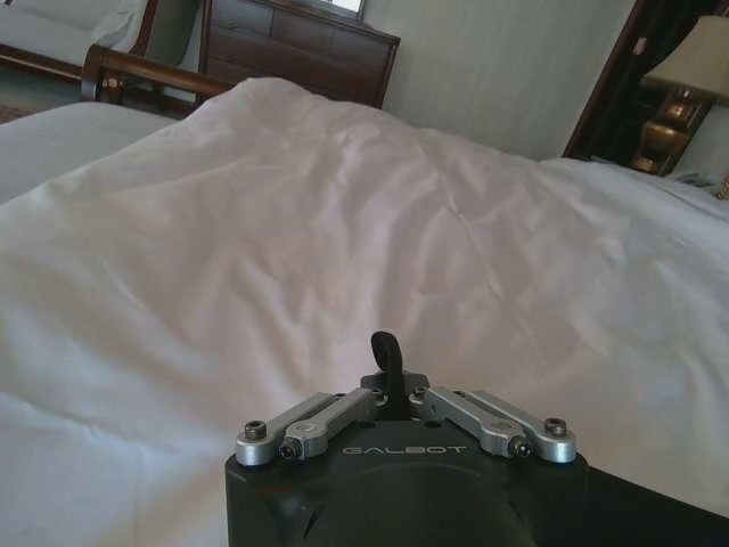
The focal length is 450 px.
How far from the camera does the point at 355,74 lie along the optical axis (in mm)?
2777

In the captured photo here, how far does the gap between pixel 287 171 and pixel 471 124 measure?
10.213 ft

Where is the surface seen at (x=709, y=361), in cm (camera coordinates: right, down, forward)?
(40.0, 9.6, 52.1)

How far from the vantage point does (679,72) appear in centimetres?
207.5

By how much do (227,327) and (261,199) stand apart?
256 mm

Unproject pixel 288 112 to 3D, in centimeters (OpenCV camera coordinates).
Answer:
(-19.1, -41.1, 110.3)

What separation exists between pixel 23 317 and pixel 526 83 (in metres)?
3.685

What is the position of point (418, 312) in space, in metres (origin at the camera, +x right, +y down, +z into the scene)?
(0.047, 0.030, 0.404)

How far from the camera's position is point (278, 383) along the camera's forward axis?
296 mm

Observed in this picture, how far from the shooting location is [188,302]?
325mm

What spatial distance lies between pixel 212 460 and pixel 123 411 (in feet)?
0.185

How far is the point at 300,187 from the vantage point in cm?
61.8

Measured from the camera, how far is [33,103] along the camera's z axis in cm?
243.0

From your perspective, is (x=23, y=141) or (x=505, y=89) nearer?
(x=23, y=141)

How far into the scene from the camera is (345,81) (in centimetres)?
279.1

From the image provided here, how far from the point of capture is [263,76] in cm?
271.5

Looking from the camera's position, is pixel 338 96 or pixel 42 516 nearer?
pixel 42 516

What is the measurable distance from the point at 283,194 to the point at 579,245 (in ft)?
1.610

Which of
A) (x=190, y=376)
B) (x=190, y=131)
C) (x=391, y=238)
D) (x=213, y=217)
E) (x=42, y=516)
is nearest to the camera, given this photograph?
(x=42, y=516)

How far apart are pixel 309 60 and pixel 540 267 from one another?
2.558 metres

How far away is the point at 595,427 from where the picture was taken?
349 mm

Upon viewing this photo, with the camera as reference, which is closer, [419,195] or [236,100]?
[419,195]

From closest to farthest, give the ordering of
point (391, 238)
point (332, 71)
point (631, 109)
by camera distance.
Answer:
1. point (391, 238)
2. point (332, 71)
3. point (631, 109)
